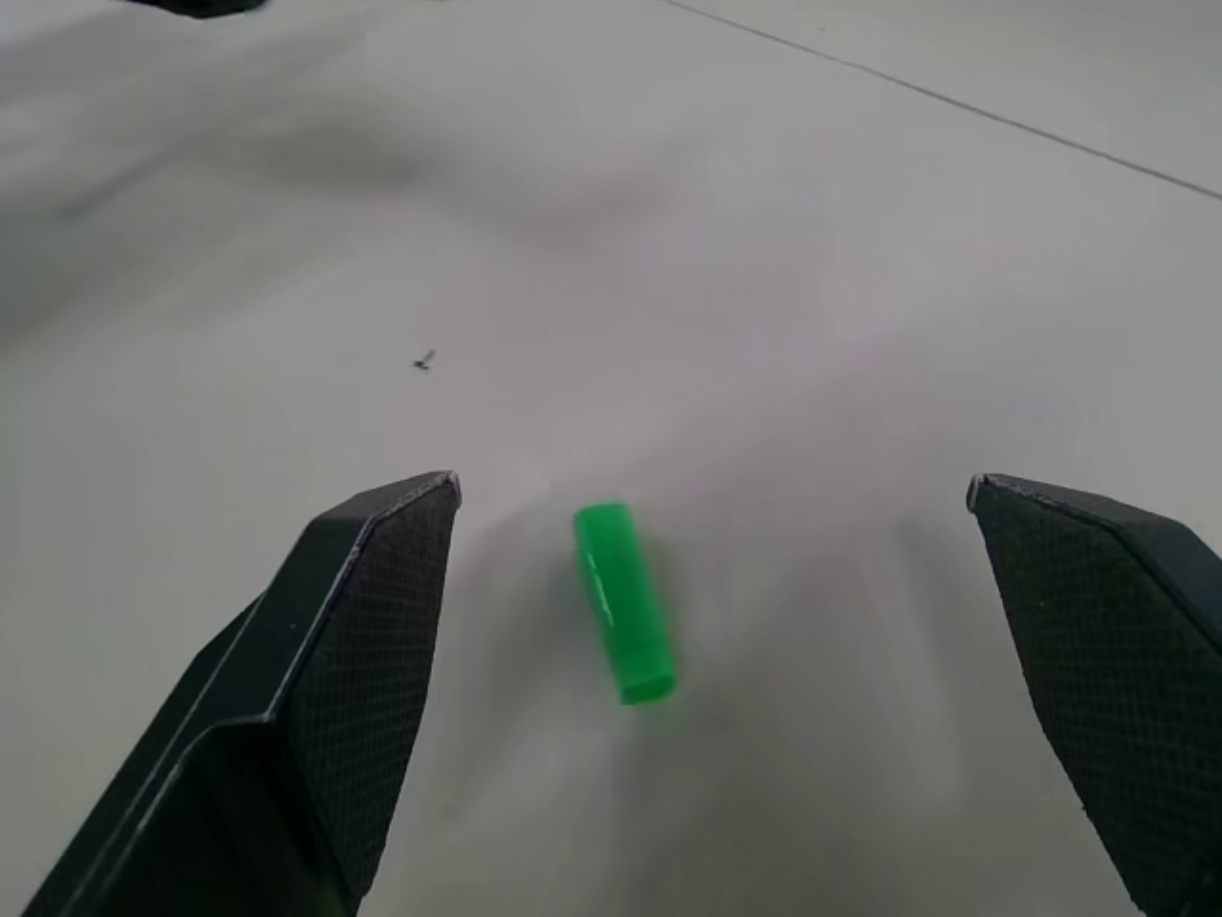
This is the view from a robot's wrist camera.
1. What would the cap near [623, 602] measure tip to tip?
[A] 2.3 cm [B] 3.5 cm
[B]
